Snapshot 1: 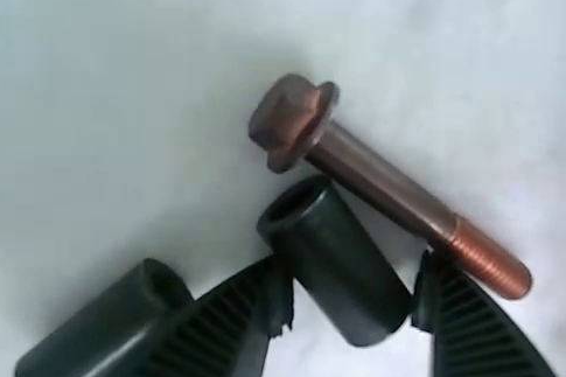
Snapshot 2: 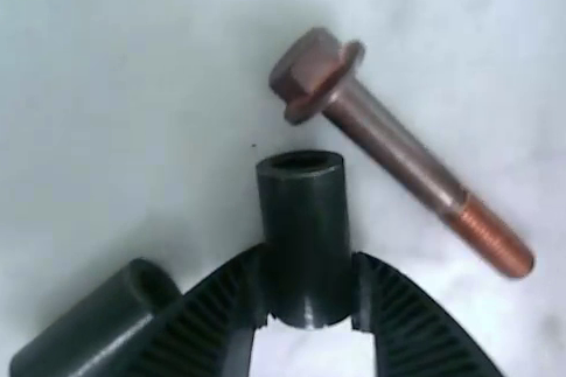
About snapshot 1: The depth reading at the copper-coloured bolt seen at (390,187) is 4.4 inches.
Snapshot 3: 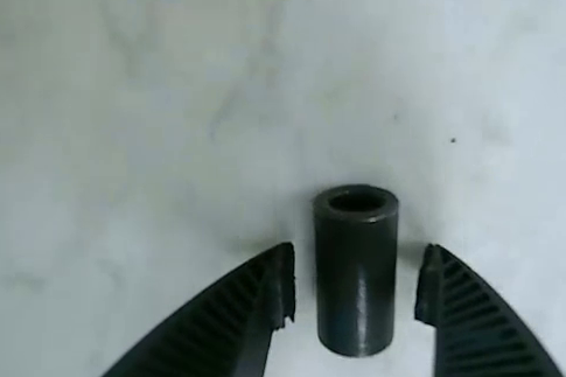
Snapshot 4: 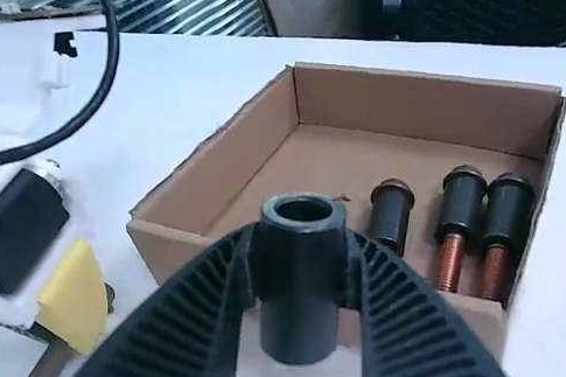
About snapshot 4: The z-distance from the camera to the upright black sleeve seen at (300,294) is 4.6 inches.
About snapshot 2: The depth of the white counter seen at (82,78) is 4.1 inches.
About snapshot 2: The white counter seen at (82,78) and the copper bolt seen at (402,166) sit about 2.7 inches from each other.
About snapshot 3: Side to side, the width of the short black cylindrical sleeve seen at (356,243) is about 0.7 inches.
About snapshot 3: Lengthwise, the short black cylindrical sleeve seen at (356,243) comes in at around 1.5 inches.
